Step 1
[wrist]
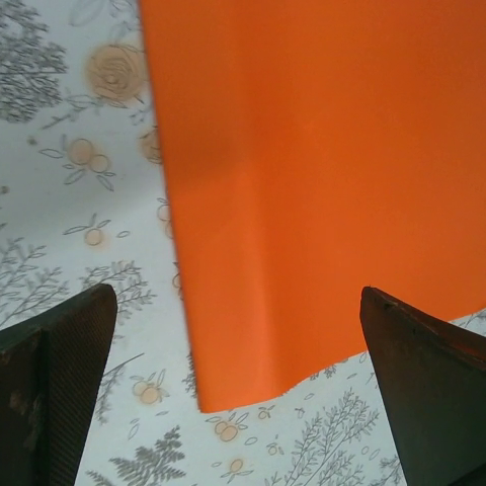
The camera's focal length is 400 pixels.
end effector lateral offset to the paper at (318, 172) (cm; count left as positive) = -5
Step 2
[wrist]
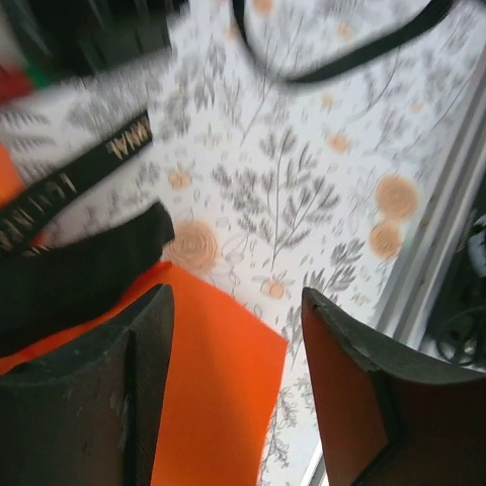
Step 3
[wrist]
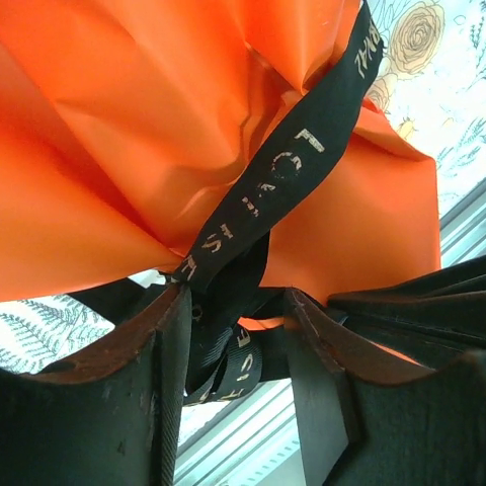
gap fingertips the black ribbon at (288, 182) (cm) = 5
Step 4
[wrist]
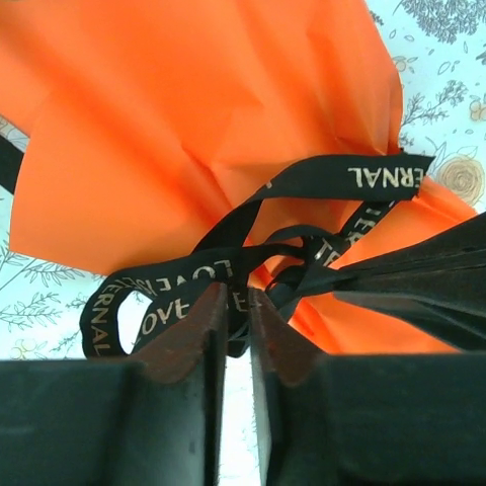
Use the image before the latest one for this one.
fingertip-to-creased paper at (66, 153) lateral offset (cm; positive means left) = +6
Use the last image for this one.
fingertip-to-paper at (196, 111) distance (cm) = 11
